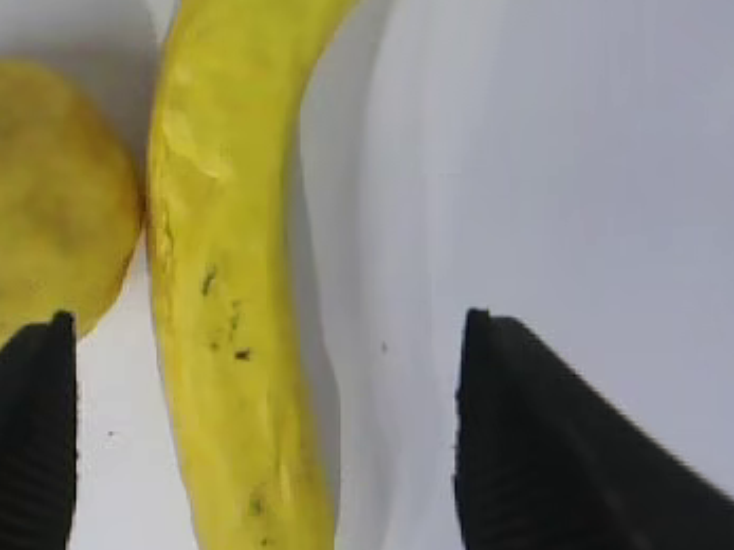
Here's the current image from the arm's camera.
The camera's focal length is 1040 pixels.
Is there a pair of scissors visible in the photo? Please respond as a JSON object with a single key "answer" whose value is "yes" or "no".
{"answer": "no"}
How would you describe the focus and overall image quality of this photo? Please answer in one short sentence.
The image is somewhat soft and blurry, with limited fine detail.
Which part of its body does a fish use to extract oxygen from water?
Its gills
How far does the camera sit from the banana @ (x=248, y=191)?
0.221 metres.
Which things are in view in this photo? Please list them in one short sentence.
A yellow banana, a rounded yellowish-brown object, a white surface and two dark gripper fingers are in view.
